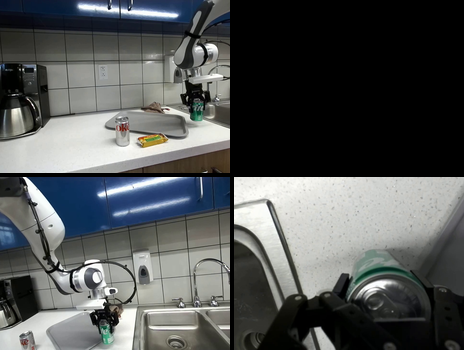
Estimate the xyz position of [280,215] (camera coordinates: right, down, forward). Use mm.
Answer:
(-91, -62, 229)

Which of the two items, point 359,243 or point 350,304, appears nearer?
point 350,304

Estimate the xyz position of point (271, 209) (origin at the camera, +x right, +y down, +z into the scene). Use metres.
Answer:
(-0.100, -0.070, 0.225)

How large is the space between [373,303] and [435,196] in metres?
0.165

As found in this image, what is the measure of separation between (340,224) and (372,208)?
0.146ft

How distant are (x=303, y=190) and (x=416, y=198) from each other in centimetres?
13.9

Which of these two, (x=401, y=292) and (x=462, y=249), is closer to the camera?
(x=401, y=292)

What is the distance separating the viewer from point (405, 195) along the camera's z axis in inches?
8.38

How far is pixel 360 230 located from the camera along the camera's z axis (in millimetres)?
225

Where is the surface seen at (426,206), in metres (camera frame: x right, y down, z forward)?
(0.093, -0.069, 0.214)

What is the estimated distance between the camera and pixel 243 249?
0.833 feet

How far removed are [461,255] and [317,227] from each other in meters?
0.184

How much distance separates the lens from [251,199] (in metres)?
0.227

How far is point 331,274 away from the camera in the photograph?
9.48 inches

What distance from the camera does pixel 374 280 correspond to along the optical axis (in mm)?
119

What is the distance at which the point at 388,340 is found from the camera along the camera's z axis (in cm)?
7.4

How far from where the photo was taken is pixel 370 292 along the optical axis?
119mm

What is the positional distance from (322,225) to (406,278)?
0.468ft

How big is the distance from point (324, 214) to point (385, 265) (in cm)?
12.9

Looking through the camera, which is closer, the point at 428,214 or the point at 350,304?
the point at 350,304

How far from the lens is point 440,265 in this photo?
225 millimetres
